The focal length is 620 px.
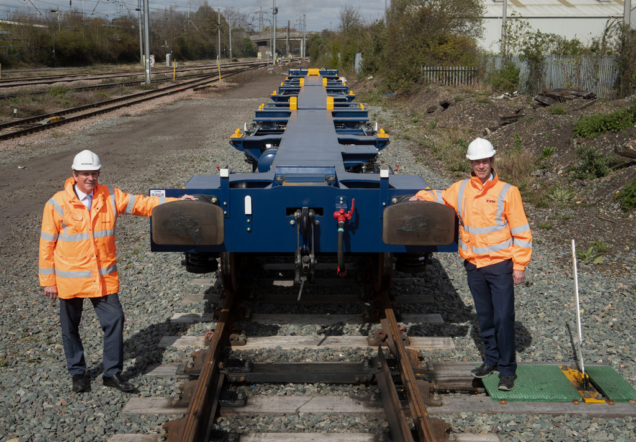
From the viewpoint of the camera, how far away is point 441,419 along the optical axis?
389cm

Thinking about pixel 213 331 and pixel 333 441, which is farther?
pixel 213 331

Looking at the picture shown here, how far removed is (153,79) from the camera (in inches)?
1729

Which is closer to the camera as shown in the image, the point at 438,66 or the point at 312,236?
the point at 312,236

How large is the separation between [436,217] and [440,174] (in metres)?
7.88

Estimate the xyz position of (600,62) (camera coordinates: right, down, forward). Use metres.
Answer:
(9.39, -5.26, 20.47)

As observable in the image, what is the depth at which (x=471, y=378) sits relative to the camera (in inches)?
180

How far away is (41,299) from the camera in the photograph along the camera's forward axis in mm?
6273

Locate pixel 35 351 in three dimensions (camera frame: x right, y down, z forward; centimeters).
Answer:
(-235, 108, 511)

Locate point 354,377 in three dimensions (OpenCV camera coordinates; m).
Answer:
(0.27, 1.14, 4.50)

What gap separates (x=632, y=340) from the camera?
205 inches

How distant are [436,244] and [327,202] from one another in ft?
2.92

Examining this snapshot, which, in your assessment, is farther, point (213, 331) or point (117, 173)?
point (117, 173)

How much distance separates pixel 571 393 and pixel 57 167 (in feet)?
42.6

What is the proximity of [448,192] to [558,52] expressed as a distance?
2024 cm

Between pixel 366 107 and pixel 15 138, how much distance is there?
43.5 ft

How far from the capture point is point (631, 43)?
1953 centimetres

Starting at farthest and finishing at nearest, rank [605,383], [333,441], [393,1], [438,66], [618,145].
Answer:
1. [393,1]
2. [438,66]
3. [618,145]
4. [605,383]
5. [333,441]

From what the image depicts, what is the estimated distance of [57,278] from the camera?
14.7 feet

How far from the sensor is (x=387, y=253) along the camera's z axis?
5.62 meters

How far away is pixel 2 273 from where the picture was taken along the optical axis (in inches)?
281

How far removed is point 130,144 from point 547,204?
12.3 meters

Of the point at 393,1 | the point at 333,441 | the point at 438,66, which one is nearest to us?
the point at 333,441
